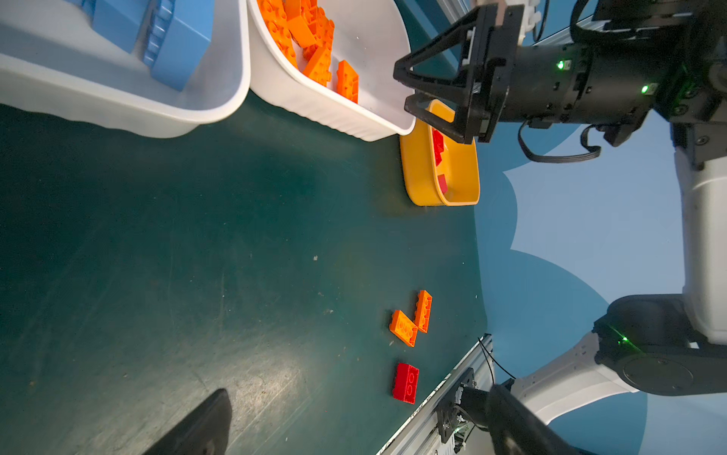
Operator: Is pixel (x=606, y=209) in excess of 50 cm from the lens?
Robot: Yes.
Operator: Depth-wise, how much farther is pixel (x=471, y=226) than pixel (x=191, y=195) in centimeters?
Robot: 51.4 cm.
Operator: Depth of pixel (x=430, y=292) minus depth of pixel (x=101, y=57) in centimeters?
Robot: 32.7 cm.
Operator: How far off is pixel (x=232, y=185) from whoever took this picture in centimeters?
Robot: 22.0 cm.
Operator: Depth reading at pixel (x=96, y=17) in centimeters?
Robot: 15.0 cm.
Operator: If you stretched a string from pixel (x=606, y=209) straight to pixel (x=430, y=292), how long would it be in centimeters?
Robot: 50.4 cm.
